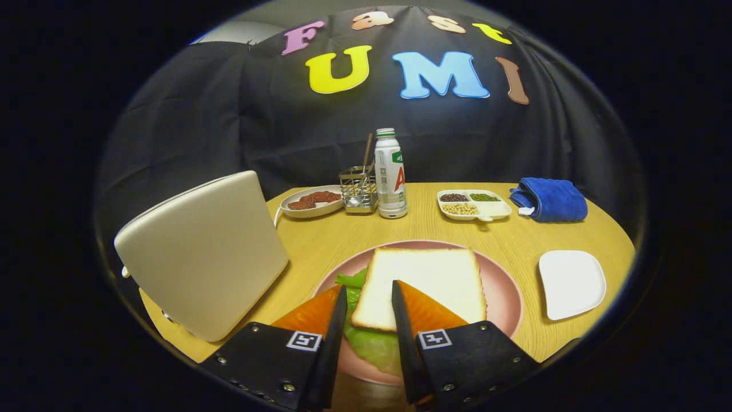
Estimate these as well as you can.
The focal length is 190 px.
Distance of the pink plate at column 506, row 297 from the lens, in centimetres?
13.6 centimetres.
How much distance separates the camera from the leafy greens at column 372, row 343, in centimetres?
11.0 centimetres.
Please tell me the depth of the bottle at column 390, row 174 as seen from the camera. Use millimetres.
342 millimetres.
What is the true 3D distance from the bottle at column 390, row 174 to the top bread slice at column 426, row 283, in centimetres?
24.5 centimetres.
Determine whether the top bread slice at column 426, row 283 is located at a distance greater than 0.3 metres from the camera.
No.
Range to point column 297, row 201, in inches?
19.8 inches.
